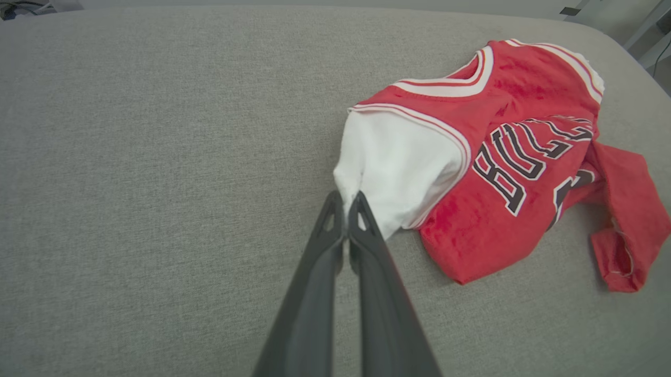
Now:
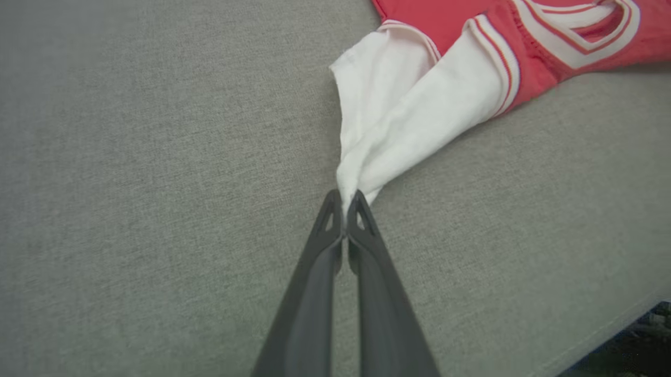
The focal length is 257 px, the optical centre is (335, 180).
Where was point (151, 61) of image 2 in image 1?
[148, 174]
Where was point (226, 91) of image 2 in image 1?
[213, 219]
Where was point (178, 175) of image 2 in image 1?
[162, 305]
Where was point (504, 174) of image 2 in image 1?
[439, 323]
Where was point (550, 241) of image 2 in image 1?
out of view
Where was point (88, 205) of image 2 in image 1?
[84, 325]
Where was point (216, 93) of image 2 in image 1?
[204, 221]
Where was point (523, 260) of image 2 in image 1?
out of view
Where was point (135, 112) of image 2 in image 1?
[130, 232]
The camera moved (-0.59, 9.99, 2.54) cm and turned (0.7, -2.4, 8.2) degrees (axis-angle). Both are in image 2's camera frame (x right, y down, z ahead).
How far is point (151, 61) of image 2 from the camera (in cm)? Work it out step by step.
In image 1: (148, 174)
Lens distortion: small
Corrected for the turn = (148, 174) rotated by (-0.7, 2.4, -8.2) degrees = (165, 202)
Parallax in y = 202 - 61 = 141 px
Pixels from centre = 202 - 180 = 22 px
Depth = (focal length · move down - pixels from centre · move ahead) / parallax = (257 · 9.99 - 22 · 2.54) / 141 = (2567.43 - 55.88) / 141 = 2511.55 / 141 = 17.8 cm
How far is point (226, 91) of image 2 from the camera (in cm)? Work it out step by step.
In image 1: (213, 219)
Lens distortion: small
Corrected for the turn = (213, 219) rotated by (-0.7, 2.4, -8.2) degrees = (233, 237)
Parallax in y = 237 - 91 = 146 px
Pixels from centre = 237 - 180 = 57 px
Depth = (focal length · move down - pixels from centre · move ahead) / parallax = (257 · 9.99 - 57 · 2.54) / 146 = (2567.43 - 144.78) / 146 = 2422.65 / 146 = 16.6 cm
